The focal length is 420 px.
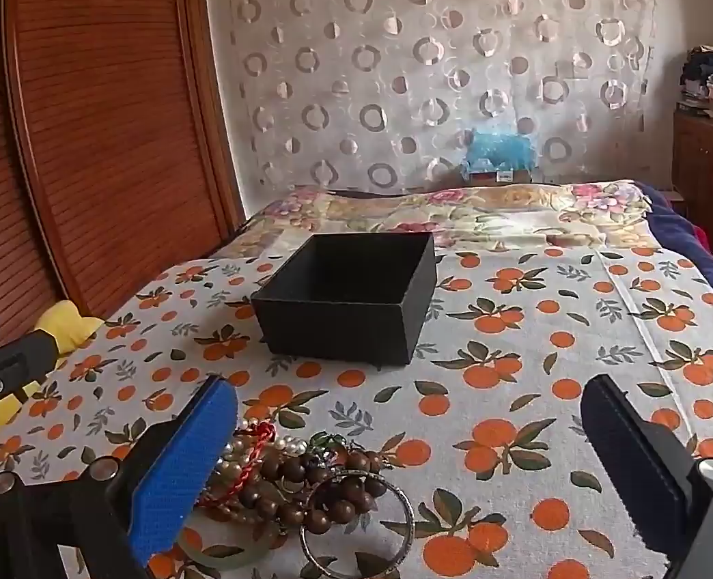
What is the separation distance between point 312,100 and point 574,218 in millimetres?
1541

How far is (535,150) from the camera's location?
6.145ft

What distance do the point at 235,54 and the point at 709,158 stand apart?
8.257 ft

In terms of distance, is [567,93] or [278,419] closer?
[278,419]

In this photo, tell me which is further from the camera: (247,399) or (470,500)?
(247,399)

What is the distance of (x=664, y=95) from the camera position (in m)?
1.550

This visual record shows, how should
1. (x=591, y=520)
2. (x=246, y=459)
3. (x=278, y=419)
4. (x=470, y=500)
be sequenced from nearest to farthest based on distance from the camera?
(x=591, y=520) → (x=470, y=500) → (x=246, y=459) → (x=278, y=419)

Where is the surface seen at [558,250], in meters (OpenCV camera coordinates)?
(0.222, -0.042, 0.424)

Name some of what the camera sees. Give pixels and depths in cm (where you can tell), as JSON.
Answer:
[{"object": "black box", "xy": [348, 305], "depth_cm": 30.8}, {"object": "stiff metal bangle", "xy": [358, 527]}]

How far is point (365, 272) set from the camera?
1.389 feet

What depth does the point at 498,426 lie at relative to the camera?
0.251 metres

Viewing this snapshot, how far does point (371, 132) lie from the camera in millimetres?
2112

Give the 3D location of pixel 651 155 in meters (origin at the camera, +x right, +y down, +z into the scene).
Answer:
(1.514, -0.688, 1.711)

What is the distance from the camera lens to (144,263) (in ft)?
3.664

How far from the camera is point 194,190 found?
1.332m

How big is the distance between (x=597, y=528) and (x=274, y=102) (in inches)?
93.62

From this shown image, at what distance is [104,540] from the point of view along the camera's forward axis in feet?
0.169

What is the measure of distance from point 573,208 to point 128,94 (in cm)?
142.7
